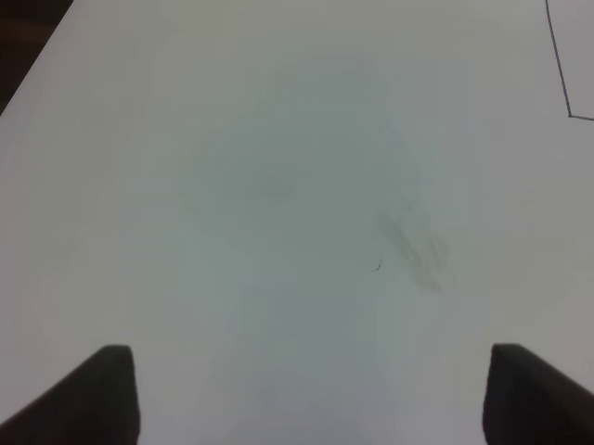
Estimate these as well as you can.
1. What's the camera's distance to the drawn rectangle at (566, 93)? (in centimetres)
50cm
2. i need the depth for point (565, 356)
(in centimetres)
37cm
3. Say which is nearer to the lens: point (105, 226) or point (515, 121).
point (105, 226)
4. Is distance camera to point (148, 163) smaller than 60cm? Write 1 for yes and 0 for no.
1
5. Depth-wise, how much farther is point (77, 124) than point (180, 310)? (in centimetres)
9cm
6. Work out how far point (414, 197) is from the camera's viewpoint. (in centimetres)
44cm
